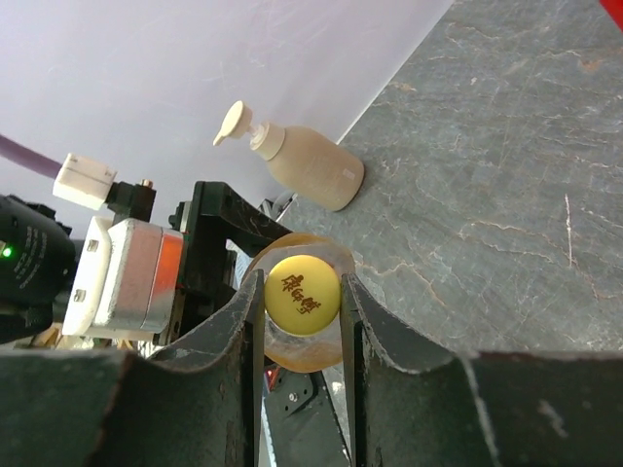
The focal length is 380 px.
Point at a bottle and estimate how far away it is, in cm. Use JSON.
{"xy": [306, 162], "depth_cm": 49.8}
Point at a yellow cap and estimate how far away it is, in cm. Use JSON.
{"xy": [302, 289], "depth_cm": 13.5}
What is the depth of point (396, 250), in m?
0.463
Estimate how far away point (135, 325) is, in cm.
14.3
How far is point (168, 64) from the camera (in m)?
0.569
